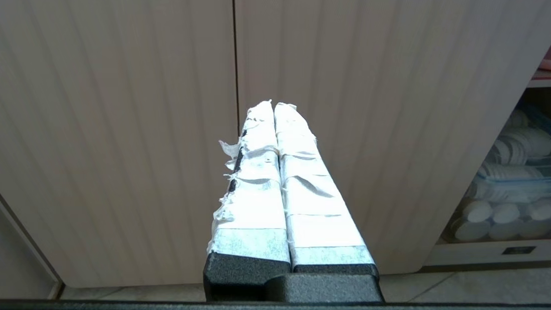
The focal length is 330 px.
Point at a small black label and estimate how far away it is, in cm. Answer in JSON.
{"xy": [512, 250], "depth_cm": 77.3}
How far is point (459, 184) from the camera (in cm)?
58.9
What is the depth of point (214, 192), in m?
0.573
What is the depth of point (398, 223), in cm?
65.7
